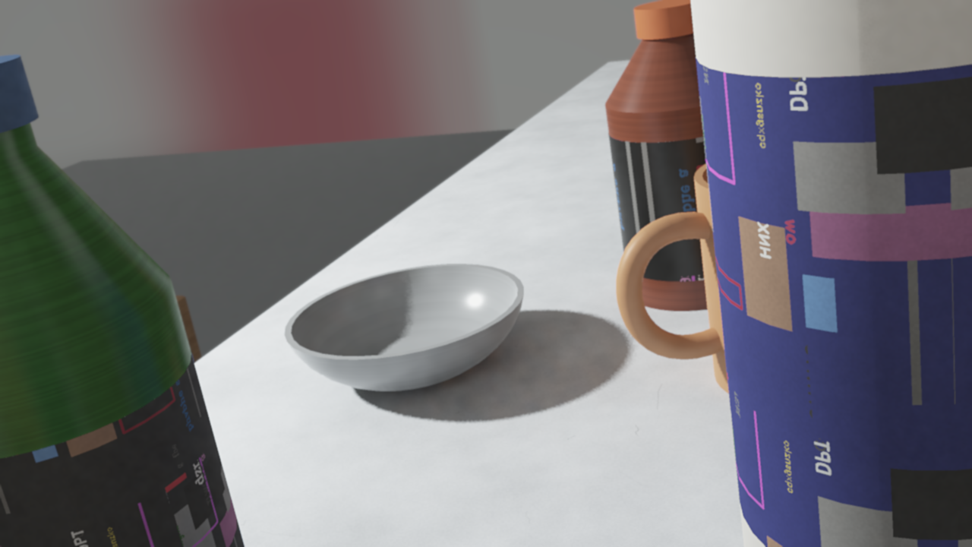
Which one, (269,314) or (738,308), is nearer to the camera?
(738,308)

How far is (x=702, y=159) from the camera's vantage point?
481 millimetres

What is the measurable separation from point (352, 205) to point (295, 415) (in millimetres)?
3899

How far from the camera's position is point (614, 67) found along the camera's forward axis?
3.748 ft

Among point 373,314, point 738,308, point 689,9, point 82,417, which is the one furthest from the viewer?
point 373,314

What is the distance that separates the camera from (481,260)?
0.623 metres

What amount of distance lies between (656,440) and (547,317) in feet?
0.450

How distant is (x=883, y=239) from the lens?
8.24 inches

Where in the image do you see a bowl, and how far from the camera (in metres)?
(407, 325), 0.528 metres

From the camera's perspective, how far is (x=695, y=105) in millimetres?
473

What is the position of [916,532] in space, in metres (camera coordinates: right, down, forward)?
(0.090, 0.054, 0.229)

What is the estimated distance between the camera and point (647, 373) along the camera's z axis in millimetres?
452

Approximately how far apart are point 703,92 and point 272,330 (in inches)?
14.77

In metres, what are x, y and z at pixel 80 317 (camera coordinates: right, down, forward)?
(-0.081, 0.009, 0.220)

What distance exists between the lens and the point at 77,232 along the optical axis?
227 mm

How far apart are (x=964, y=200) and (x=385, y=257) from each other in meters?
0.479

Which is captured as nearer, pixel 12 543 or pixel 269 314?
pixel 12 543

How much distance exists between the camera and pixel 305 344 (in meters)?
0.492
